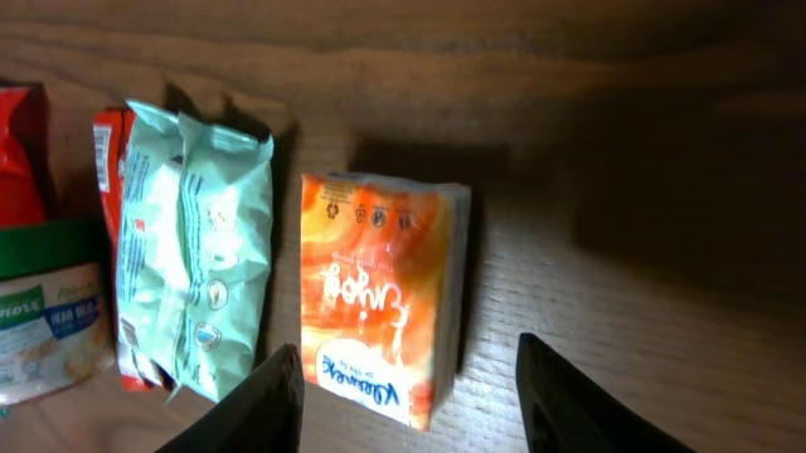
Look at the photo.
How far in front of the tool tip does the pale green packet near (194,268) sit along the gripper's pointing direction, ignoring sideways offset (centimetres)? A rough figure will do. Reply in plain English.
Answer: Along the gripper's pointing direction, the pale green packet near (194,268) lies ahead of the fingertips by 8 centimeters.
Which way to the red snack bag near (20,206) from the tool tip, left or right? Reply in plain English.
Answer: Horizontally, the red snack bag near (20,206) is offset from the gripper to the left.
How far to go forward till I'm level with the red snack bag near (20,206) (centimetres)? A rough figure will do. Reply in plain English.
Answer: Along the gripper's pointing direction, the red snack bag near (20,206) lies ahead of the fingertips by 15 centimeters.
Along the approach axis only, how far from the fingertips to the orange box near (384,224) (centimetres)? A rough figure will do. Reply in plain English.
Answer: The orange box near (384,224) lies ahead of the gripper tips, along the gripper axis, by 3 centimeters.
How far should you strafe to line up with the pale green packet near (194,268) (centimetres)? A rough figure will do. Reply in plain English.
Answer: To line the gripper up with the pale green packet near (194,268), it needs to move 9 centimeters left.
